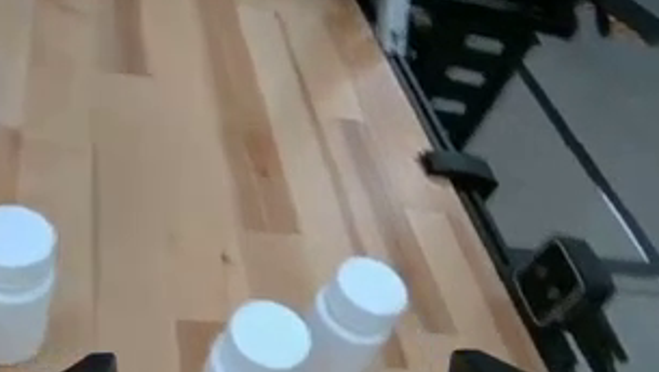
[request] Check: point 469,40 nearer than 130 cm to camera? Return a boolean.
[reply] True
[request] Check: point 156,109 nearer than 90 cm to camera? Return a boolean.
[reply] True
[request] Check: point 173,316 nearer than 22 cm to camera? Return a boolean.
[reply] False
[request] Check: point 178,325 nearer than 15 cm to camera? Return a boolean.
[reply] False
